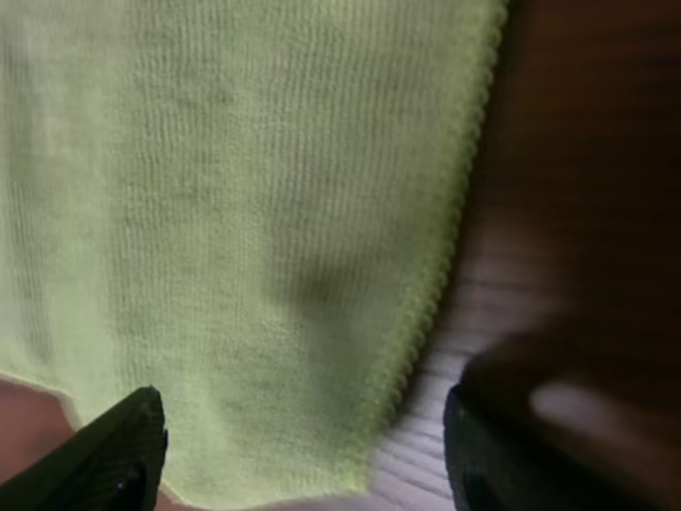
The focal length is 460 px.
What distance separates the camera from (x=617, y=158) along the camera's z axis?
0.245 ft

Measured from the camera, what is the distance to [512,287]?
0.284ft

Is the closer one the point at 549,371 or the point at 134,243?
the point at 549,371

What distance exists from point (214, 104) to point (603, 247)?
0.286 ft

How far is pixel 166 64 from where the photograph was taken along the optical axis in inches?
4.56

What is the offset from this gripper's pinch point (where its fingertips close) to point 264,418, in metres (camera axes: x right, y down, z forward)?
(-0.012, 0.010, 0.029)

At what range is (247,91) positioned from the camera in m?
0.103

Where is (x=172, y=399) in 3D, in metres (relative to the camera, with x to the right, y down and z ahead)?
(-0.054, 0.046, 0.144)

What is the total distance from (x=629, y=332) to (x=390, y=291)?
0.041 meters

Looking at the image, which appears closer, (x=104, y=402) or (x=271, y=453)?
(x=271, y=453)

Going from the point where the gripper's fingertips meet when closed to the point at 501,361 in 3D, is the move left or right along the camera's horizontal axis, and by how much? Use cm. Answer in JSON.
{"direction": "right", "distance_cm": 3.9}

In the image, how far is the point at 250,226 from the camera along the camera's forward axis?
111 mm

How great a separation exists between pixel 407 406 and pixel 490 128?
0.060m

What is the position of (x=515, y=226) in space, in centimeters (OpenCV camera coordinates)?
(3.1, -0.5, 8.4)

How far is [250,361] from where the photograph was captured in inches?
4.76

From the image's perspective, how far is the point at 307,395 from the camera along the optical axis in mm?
114

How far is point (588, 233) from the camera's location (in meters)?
0.079

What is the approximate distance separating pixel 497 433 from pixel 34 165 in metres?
0.173

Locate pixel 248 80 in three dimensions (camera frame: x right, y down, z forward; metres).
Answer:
(-0.021, -0.040, 0.102)

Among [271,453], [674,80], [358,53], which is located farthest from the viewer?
[271,453]

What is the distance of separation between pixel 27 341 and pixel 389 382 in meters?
0.174

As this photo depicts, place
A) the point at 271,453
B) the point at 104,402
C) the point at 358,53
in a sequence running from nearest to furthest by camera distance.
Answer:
the point at 358,53 → the point at 271,453 → the point at 104,402

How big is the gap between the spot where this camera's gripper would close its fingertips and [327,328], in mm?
22

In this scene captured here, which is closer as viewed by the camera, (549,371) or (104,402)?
(549,371)

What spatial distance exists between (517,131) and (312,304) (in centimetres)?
5.5

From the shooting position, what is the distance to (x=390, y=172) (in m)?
0.092

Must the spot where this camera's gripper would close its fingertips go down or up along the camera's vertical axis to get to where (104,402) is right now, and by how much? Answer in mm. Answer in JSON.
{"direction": "down", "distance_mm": 21}
